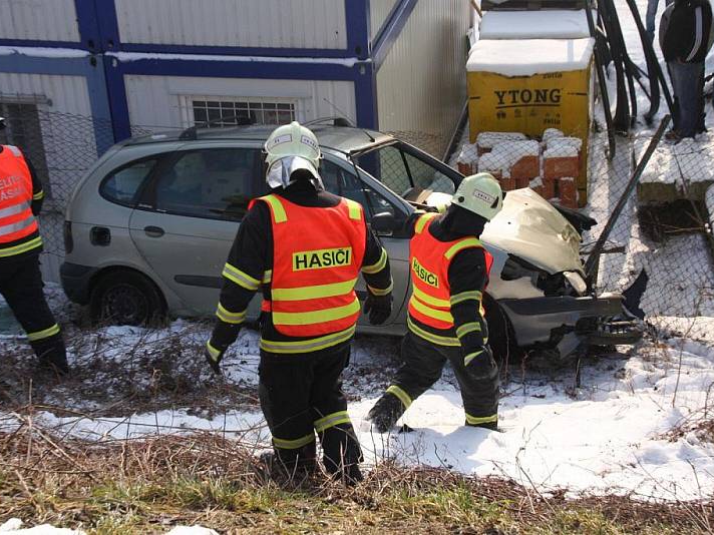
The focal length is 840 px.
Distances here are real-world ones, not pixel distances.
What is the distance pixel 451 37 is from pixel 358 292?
274 inches

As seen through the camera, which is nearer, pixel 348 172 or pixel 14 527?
pixel 14 527

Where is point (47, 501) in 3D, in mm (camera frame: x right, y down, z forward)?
(-1254, 949, 3412)

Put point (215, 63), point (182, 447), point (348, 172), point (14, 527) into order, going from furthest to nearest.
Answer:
point (215, 63) → point (348, 172) → point (182, 447) → point (14, 527)

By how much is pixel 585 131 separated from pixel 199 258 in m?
4.94

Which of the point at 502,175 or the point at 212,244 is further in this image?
the point at 502,175

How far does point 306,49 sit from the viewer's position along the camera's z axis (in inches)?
315

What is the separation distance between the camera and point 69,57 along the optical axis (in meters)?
8.36

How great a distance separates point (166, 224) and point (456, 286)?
288cm

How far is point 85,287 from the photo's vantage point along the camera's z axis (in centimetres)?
685

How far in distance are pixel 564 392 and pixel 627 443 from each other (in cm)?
115

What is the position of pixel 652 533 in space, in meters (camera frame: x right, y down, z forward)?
(1.17, 1.06, 3.36)

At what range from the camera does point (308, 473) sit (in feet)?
13.6

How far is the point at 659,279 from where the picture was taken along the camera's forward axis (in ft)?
26.3

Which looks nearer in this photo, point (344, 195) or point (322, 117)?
point (344, 195)

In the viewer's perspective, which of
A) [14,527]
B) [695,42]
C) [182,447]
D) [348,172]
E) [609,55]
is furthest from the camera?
[609,55]

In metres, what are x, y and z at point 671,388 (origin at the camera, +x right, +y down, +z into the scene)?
(2.05, 0.79, 5.52)

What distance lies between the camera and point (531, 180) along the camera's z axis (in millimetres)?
9007

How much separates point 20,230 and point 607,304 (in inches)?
158

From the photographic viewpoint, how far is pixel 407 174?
7002mm

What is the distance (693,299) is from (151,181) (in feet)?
15.7

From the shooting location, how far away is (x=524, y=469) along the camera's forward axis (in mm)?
4226

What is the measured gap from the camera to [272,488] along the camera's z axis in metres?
3.75
